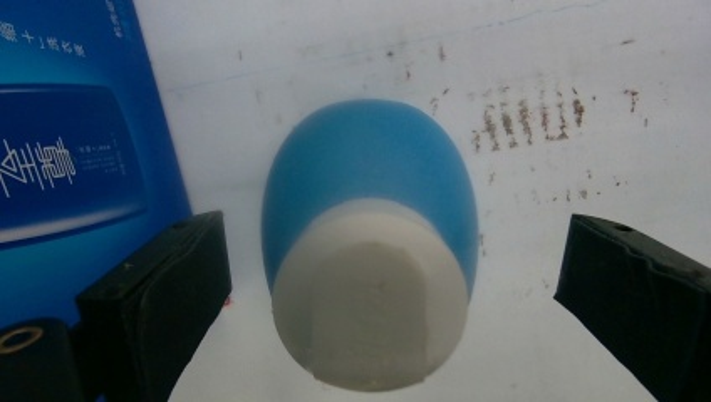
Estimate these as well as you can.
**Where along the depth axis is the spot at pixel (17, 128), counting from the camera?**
135 mm

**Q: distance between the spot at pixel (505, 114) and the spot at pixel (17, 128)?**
244 mm

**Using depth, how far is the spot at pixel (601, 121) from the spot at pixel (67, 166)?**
293 mm

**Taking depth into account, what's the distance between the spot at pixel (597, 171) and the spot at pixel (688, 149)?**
57 mm

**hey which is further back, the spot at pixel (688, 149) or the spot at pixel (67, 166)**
The spot at pixel (688, 149)

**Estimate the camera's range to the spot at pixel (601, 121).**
232 mm

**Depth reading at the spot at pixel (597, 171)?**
239 mm

